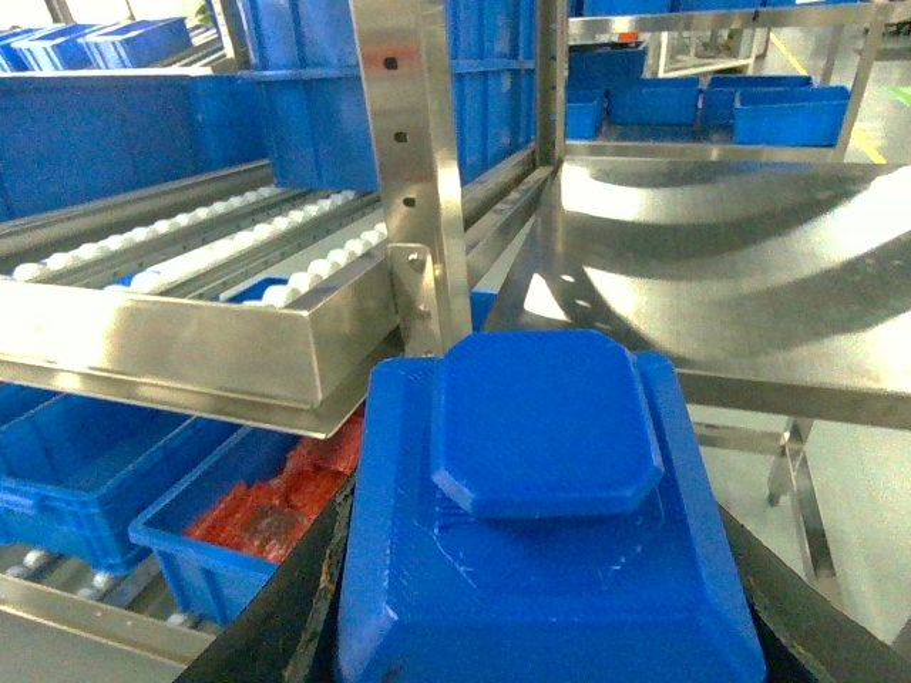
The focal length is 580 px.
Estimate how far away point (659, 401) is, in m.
0.08
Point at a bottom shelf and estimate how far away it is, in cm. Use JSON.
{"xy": [86, 619], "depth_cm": 85.6}
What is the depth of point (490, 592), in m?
0.06
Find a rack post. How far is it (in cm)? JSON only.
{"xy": [414, 171], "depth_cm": 43.8}
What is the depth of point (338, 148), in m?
0.86
